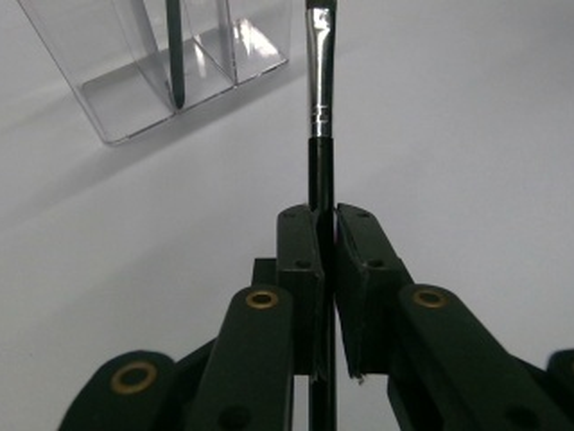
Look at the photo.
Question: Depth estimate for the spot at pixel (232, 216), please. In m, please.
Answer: 0.197 metres

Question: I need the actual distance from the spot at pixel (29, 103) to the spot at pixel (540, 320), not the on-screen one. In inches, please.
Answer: 11.8 inches

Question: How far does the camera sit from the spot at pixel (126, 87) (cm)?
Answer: 19.4 centimetres

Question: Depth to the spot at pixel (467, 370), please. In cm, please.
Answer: 5.4 centimetres

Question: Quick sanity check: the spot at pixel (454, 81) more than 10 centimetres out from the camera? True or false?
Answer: true

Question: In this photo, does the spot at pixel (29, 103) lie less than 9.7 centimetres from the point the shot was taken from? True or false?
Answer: false

